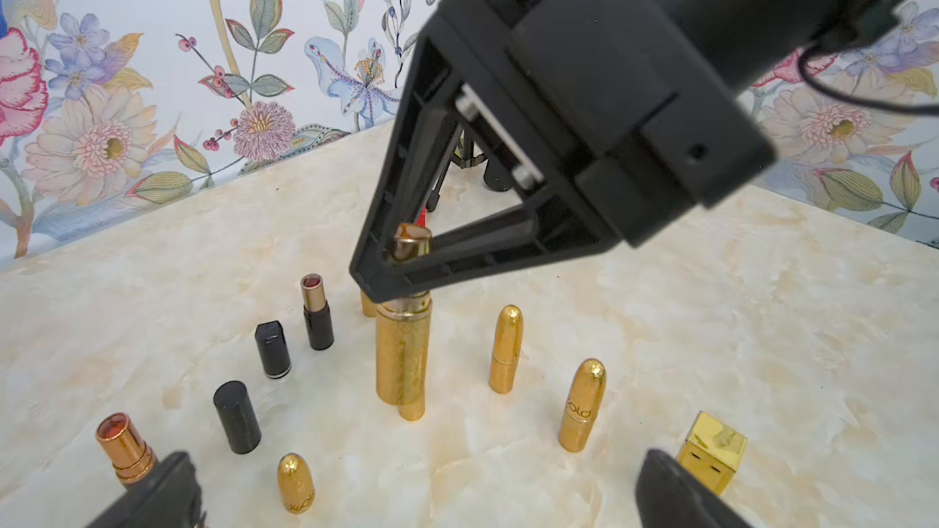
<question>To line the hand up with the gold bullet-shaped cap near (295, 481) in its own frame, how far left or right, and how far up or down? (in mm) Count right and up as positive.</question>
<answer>(-71, -155)</answer>
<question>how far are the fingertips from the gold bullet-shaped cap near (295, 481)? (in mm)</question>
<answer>201</answer>
